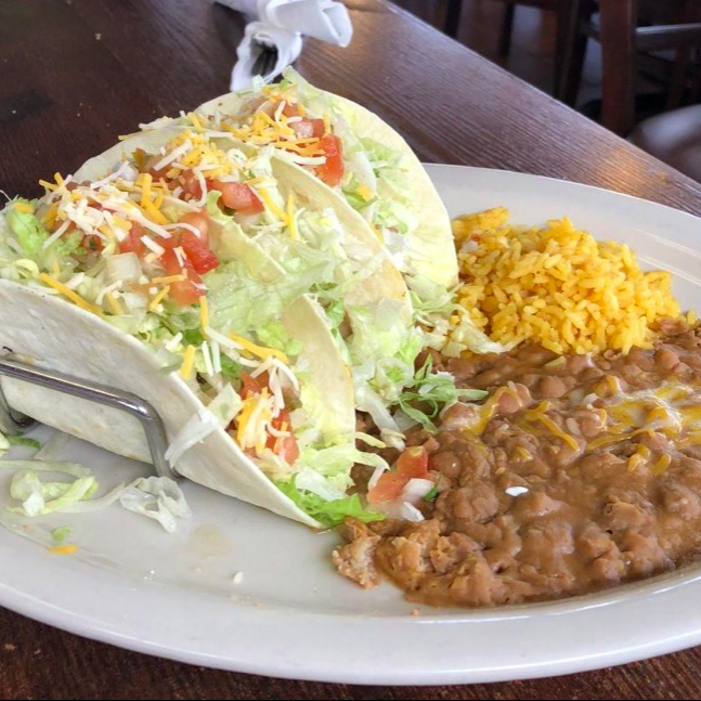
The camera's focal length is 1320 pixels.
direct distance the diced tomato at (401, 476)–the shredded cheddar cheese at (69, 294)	11.1 centimetres.
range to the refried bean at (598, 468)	38.7 centimetres.
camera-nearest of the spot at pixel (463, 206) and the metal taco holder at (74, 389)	The metal taco holder at (74, 389).
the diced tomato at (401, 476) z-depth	39.8 centimetres.
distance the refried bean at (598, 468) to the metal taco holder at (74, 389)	15.3 centimetres.
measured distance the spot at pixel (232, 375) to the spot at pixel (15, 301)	6.5 centimetres.
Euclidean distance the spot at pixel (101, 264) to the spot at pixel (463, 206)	18.1 centimetres.
